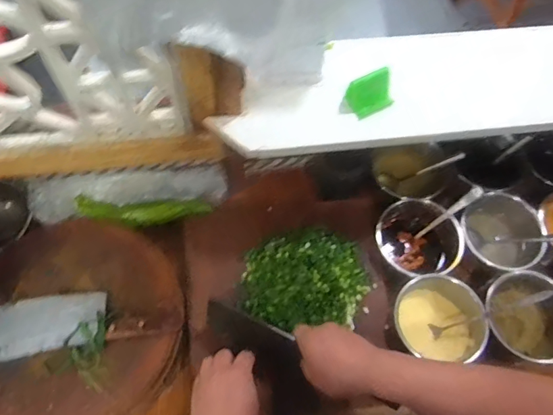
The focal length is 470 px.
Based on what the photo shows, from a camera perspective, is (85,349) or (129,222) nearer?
(85,349)

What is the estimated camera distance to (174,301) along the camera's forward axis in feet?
2.222

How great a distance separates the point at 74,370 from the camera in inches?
24.41

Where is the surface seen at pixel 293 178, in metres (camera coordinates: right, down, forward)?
(0.030, -0.053, 0.841)

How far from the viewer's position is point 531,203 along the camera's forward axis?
76.8 cm

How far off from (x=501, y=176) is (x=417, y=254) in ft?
0.652

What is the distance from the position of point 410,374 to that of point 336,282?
0.231m

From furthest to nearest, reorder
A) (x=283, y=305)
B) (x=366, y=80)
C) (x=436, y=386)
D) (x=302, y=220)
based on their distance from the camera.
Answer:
(x=302, y=220), (x=283, y=305), (x=366, y=80), (x=436, y=386)

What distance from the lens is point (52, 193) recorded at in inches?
30.03

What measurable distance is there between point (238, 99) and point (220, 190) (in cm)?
23.4

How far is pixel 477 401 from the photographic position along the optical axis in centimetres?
43.8

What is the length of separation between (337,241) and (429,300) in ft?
0.574

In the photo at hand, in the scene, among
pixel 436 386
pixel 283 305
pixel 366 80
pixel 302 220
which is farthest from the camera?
pixel 302 220

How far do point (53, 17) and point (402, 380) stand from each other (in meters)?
0.530

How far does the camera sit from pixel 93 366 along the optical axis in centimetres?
61.9

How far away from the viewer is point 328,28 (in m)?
2.145

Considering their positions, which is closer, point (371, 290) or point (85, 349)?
point (85, 349)

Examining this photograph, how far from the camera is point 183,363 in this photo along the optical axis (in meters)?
0.697

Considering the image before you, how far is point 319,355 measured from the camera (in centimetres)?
56.9

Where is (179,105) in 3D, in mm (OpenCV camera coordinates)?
(-129, -137, 630)

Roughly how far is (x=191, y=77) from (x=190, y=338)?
374 millimetres

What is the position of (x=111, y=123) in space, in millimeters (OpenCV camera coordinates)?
(-224, -114, 643)
